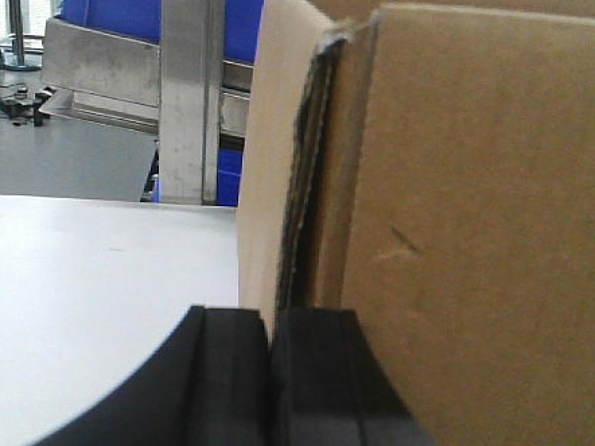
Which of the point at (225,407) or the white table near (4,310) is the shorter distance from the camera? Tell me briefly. It's the point at (225,407).
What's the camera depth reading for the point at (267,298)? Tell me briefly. The depth is 15.7 centimeters.
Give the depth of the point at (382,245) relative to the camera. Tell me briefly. The point at (382,245) sits about 11.5 centimeters away.
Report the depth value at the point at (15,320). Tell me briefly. It's about 48.1 centimeters away.
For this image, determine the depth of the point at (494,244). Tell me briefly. Depth: 11.6 centimeters.
